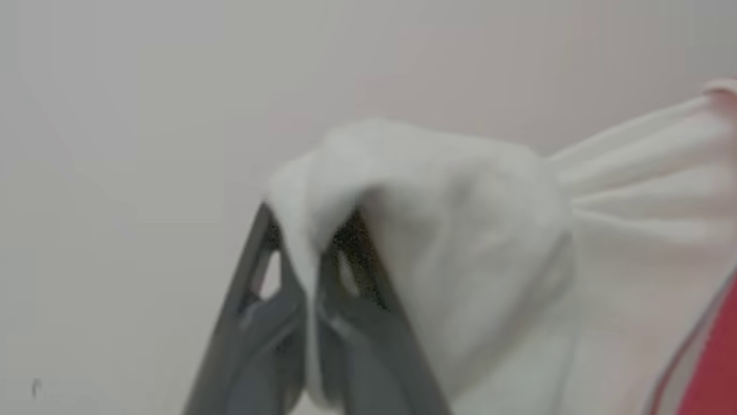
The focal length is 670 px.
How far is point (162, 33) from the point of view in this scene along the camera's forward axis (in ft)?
1.091

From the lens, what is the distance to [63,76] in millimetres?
326

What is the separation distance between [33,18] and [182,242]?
14.1cm

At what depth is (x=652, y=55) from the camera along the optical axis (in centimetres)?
40.2

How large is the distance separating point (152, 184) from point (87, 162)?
3.5 cm

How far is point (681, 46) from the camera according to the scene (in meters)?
0.403

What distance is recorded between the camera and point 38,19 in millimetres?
317

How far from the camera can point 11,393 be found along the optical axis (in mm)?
353

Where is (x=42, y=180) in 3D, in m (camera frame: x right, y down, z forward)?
(-0.168, -0.014, 0.334)

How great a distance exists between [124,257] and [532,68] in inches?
9.85

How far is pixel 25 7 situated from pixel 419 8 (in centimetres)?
20.8

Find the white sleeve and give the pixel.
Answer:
[475, 252]

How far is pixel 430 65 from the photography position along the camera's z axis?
1.198ft

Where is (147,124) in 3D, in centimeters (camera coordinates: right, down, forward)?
(-11.6, -4.4, 34.2)

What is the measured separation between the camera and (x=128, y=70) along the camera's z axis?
333 millimetres
